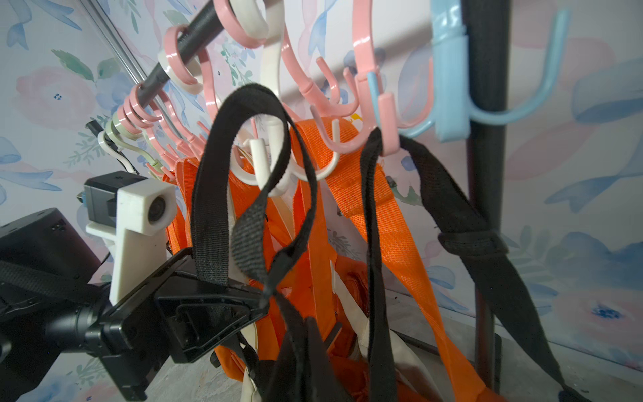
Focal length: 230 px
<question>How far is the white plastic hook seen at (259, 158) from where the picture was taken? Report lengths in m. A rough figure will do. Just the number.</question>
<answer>0.12</answer>
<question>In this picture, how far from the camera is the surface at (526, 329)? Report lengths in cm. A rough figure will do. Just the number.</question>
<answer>16</answer>
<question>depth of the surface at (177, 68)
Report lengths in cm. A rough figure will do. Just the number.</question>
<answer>17</answer>
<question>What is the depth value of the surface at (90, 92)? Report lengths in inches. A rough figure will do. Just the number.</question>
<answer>24</answer>
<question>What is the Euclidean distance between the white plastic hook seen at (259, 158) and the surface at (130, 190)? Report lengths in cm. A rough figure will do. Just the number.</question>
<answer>10</answer>
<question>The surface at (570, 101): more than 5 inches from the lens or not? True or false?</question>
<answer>True.</answer>
